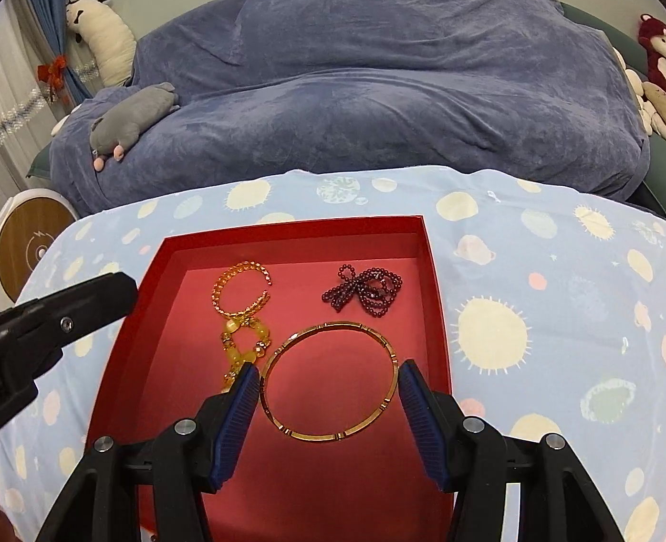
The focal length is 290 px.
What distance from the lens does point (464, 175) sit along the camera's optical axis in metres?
0.33

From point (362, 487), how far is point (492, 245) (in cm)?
23.2

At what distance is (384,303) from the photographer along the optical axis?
8.87 inches

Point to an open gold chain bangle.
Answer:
(242,291)

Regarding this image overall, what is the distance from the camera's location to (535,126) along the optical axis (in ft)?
1.93

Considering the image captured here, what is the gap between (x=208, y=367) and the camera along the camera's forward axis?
0.21 metres

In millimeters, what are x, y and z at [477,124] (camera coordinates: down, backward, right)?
(-383, -628, 368)

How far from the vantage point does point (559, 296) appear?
20.6cm

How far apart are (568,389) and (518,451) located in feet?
0.51

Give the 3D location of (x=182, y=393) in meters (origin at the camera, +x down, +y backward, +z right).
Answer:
(0.097, -0.202, -0.122)

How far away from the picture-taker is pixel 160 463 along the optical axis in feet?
0.17

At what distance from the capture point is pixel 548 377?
0.546ft

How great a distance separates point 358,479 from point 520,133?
0.83 meters

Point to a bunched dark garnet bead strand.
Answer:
(363, 291)

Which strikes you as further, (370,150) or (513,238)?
(370,150)

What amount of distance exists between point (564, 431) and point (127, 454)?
0.807 feet

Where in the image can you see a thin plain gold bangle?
(330, 382)

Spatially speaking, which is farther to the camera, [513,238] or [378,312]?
[513,238]

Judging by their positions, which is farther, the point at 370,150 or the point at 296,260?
the point at 370,150

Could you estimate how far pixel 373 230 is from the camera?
0.24 meters
